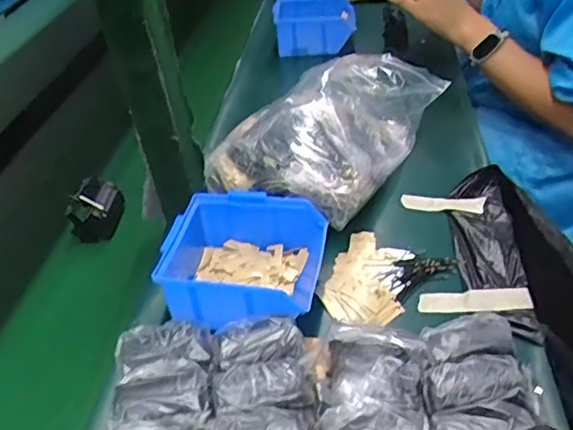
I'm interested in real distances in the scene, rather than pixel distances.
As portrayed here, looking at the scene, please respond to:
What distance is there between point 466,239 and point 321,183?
0.154 m

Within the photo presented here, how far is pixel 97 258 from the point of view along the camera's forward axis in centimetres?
64.6

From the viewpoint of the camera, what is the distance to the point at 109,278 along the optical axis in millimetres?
618

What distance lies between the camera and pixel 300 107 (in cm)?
65.3

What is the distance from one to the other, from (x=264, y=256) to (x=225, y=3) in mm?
988

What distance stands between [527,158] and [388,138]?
0.305m

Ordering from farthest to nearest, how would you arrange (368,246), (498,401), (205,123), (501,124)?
(501,124)
(205,123)
(368,246)
(498,401)

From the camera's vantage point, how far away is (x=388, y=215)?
25.38 inches

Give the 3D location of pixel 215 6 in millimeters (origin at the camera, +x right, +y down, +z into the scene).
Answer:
(-174, -506, 1414)

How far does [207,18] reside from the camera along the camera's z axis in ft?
4.477

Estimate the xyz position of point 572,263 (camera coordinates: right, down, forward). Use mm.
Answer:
(306, 52, 622)

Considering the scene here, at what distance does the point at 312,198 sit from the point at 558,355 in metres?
0.265

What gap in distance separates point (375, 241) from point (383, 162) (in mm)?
117

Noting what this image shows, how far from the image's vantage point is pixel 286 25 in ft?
3.101

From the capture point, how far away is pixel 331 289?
0.550 metres

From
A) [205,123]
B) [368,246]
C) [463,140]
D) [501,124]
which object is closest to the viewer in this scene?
[368,246]

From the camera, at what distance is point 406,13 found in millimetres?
828

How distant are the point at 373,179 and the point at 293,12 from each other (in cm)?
46.8

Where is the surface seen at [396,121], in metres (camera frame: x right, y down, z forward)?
(0.141, -0.120, 0.746)

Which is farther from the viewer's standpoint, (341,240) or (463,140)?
(463,140)

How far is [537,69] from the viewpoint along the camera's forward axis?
0.751 metres

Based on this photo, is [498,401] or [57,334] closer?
[498,401]

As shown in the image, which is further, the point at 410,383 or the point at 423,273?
the point at 423,273
